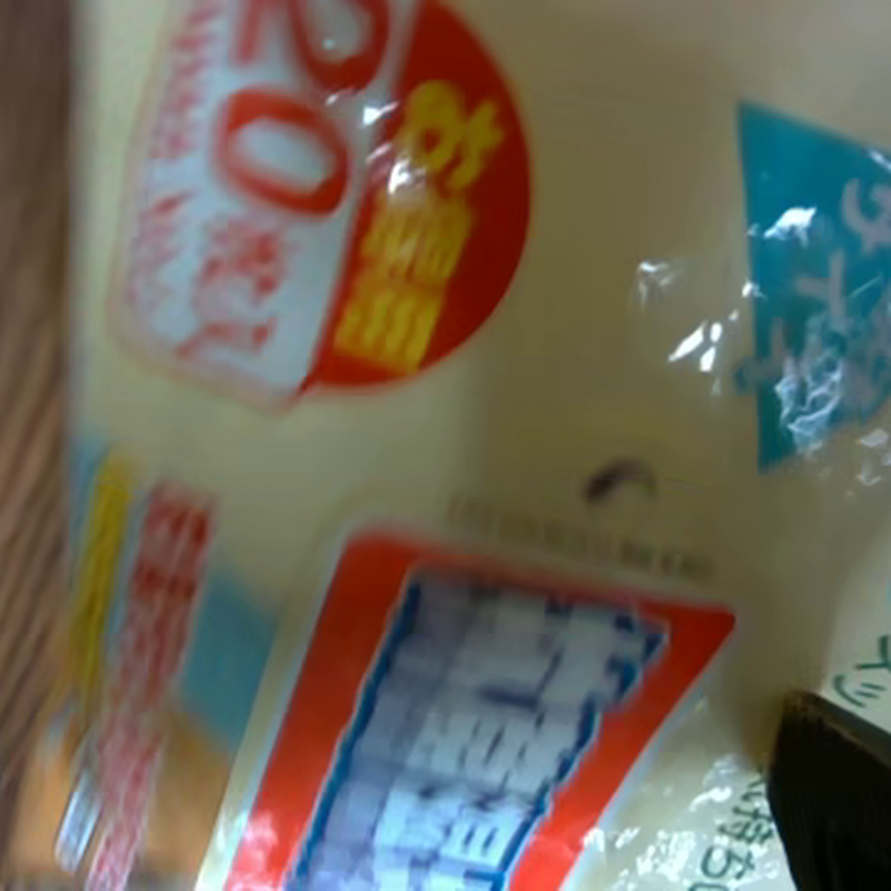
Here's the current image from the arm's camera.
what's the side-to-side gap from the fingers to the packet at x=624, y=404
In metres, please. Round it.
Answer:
Roughly 0.03 m right.
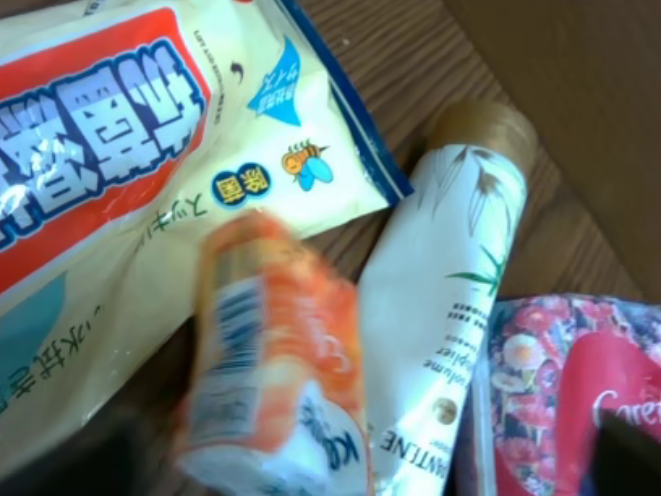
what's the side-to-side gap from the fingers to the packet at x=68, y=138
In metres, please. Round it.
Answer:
Roughly 0.06 m left.
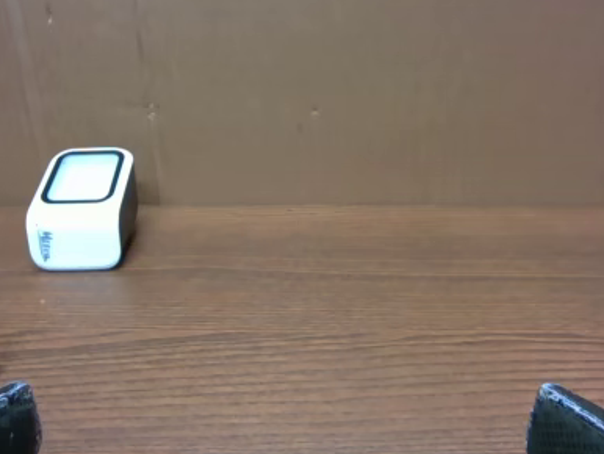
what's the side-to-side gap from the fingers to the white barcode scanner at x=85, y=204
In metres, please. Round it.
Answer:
Roughly 0.19 m left.
